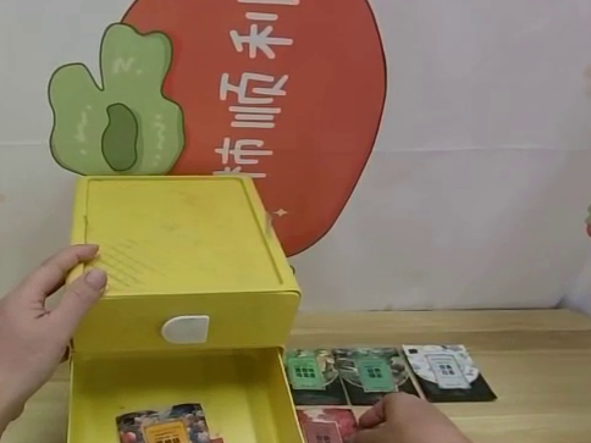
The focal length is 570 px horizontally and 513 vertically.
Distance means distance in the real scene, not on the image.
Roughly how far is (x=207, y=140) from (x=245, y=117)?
46 millimetres

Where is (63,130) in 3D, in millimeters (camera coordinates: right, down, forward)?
(-228, -103, 546)

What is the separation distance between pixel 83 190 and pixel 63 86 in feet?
0.37

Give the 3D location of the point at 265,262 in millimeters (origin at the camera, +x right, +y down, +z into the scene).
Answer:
(-25, 38, 489)

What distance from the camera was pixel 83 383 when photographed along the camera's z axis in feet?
1.62

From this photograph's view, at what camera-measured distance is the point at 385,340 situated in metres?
0.75

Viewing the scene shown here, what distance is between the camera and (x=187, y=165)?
60.9 cm

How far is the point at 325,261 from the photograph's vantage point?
729 millimetres

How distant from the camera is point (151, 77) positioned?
53.2 cm

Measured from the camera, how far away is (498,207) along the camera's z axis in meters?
0.74

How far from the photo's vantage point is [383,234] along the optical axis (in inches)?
28.34

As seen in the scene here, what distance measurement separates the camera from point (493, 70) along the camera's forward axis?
2.075 ft

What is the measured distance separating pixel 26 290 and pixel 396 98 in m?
0.41

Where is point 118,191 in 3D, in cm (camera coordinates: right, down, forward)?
(-17.3, -3.4, 55.0)

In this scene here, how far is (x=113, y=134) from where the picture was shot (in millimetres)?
558

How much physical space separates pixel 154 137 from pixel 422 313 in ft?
1.50

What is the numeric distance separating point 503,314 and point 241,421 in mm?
479
